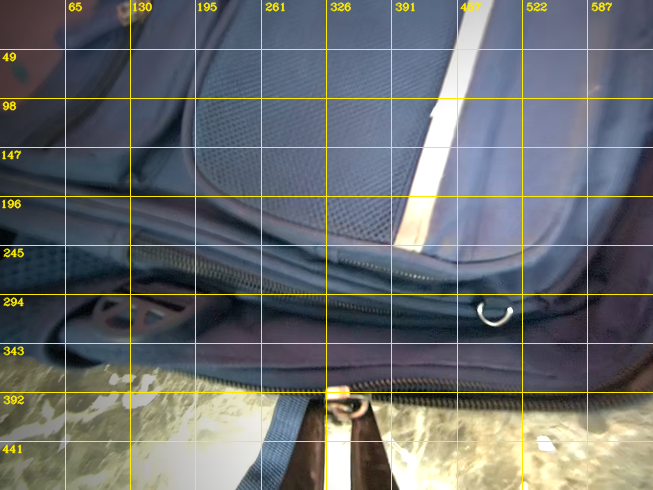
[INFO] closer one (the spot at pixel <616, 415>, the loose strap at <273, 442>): The loose strap at <273, 442>
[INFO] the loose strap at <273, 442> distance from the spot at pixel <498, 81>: 16.1 cm
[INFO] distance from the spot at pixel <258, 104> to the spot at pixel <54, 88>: 9.3 cm
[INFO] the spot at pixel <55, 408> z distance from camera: 16.6 cm
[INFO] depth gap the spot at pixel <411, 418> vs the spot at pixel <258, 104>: 4.9 cm
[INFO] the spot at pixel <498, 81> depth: 10.9 cm
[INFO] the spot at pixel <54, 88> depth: 12.2 cm
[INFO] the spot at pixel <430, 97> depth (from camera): 10.7 cm
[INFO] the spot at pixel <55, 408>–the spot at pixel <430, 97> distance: 25.6 cm
